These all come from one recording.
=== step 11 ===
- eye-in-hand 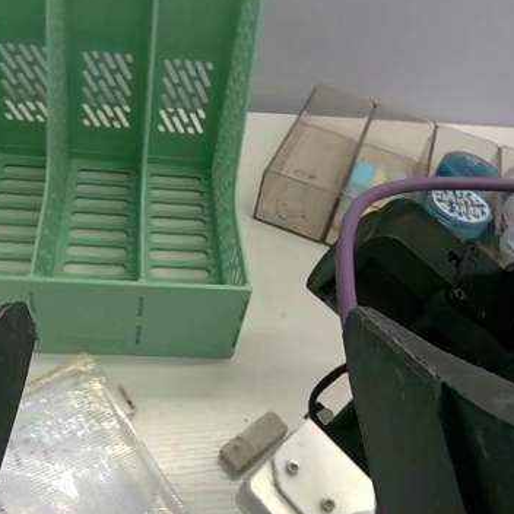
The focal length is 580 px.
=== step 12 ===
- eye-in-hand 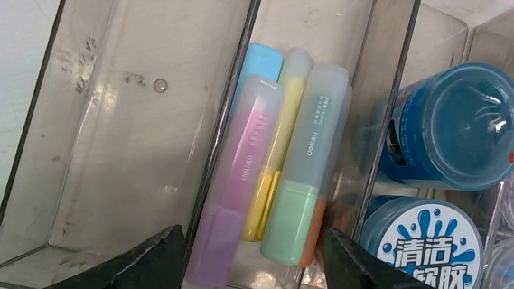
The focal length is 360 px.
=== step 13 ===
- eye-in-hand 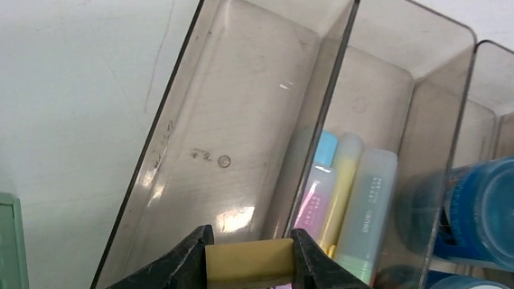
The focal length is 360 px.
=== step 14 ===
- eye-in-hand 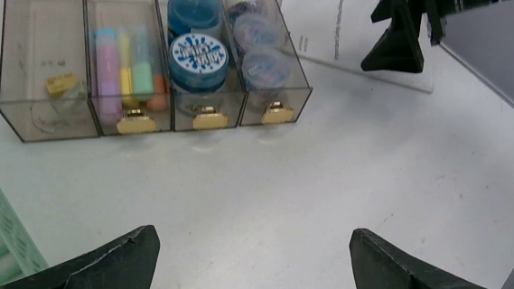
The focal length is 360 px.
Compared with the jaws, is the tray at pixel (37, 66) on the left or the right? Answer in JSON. {"value": "left"}
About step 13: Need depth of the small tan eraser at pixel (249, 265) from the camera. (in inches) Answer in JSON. {"value_in": 4.8}
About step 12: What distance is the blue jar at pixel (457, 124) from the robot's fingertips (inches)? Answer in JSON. {"value_in": 4.5}
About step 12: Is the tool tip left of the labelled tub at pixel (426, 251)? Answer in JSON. {"value": true}
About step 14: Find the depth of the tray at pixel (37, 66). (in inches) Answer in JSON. {"value_in": 16.4}
